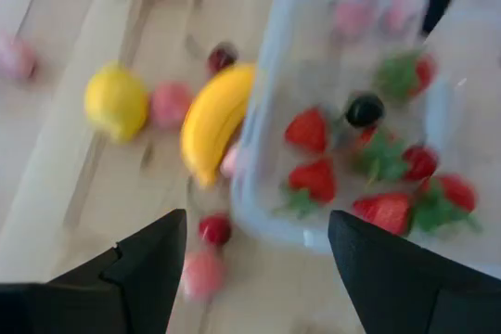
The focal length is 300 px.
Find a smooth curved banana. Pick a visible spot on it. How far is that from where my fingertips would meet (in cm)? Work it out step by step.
Where the fingertips would meet: pixel (259, 222), depth ≈ 11.0 cm
Smooth curved banana: pixel (215, 115), depth ≈ 20.5 cm
Ahead = object depth − fingertip depth = 20.5 − 11.0 = 9.5 cm
Right of the fingertips ≈ -2.1 cm
Down from the fingertips ≈ -5.6 cm
Total distance = √(ahead² + right² + down²) = √(9.5² + (-2.1)² + (-5.6)²) = 11.2 cm
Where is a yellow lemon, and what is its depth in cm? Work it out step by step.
Position in the image: (116, 96)
Opposite edges: (91, 79), (142, 126)
Apparent span = √((142 − 91)² + (126 − 79)²) = 69 px
Real span ≈ 4.7 cm
Distance from the camera = focal length × real span / apparent span = 300 × 4.7 / 69 = 20.4 cm
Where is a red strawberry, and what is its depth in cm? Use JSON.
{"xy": [384, 208], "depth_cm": 18.5}
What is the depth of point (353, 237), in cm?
8.9
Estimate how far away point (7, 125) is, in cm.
24.1
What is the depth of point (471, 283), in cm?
5.8
